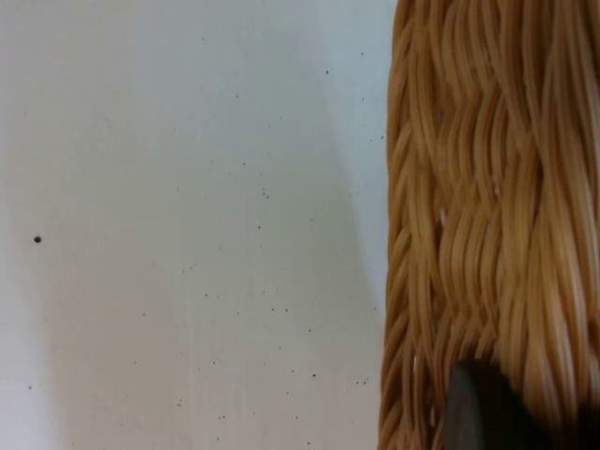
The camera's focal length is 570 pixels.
Does the surface at 168,33 sit beyond the 10 cm mark from the camera? Format: JSON
Answer:
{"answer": true}
What's the camera depth reading for the surface at 107,88? Use centimeters. Format: JSON
Answer:
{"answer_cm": 22.6}
how far is it the surface at 95,339 to the surface at 65,331
Use centimeters. Format: JSON
Answer:
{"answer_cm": 1.1}
